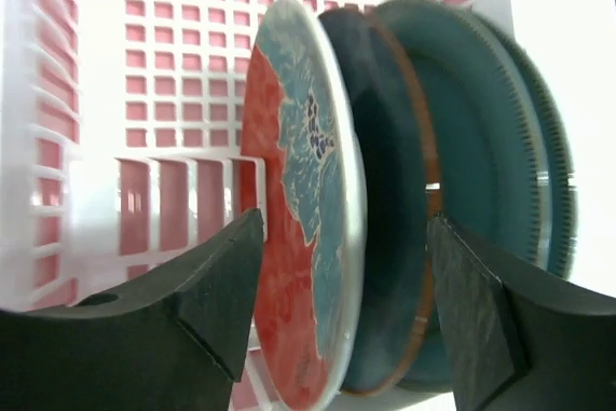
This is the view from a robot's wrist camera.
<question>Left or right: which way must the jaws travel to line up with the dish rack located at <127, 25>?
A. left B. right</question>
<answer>A</answer>
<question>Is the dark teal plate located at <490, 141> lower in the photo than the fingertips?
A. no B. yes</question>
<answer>A</answer>
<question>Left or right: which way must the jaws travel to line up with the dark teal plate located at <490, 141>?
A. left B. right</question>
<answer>B</answer>
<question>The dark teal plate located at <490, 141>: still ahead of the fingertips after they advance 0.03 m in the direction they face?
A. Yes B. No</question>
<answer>A</answer>
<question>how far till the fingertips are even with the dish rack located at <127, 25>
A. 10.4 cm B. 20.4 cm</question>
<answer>B</answer>
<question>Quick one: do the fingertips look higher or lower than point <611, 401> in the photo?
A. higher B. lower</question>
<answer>A</answer>
